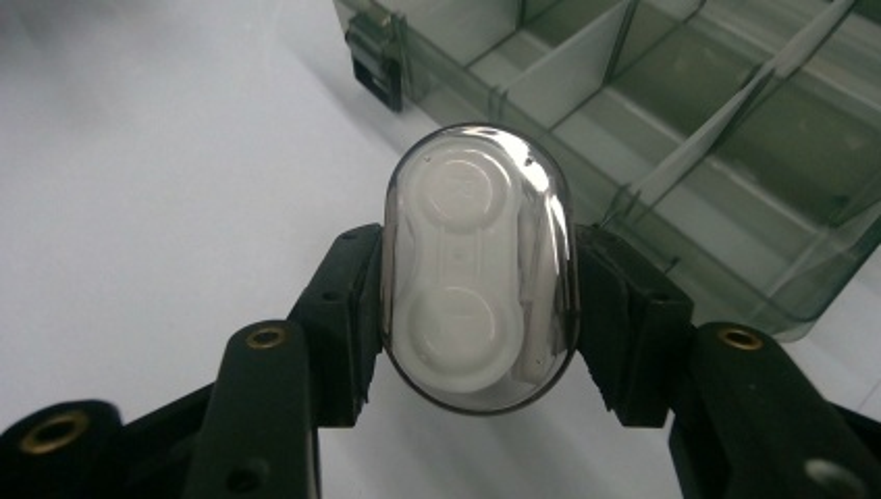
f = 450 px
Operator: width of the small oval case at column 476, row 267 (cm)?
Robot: 3.7cm
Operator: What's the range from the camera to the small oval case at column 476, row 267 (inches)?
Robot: 3.2in
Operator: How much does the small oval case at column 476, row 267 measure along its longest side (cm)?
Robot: 5.6cm
